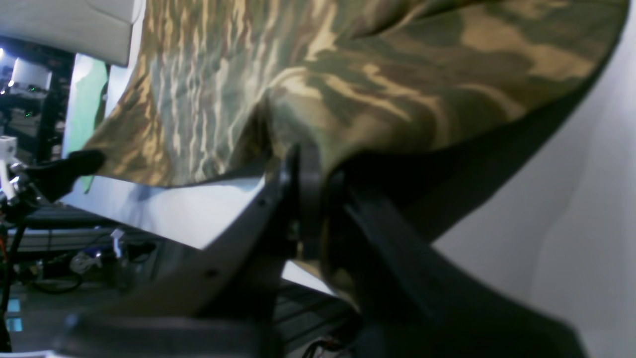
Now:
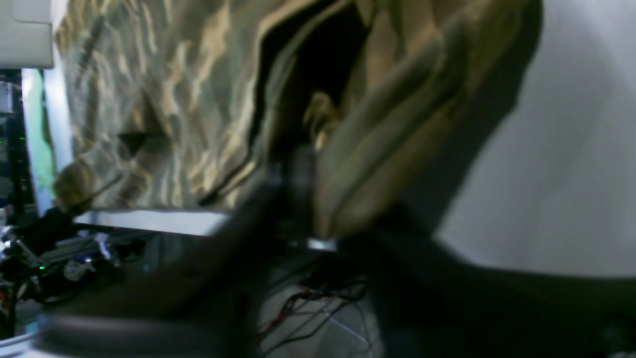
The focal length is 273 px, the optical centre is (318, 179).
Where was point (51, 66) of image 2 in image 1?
[125, 66]
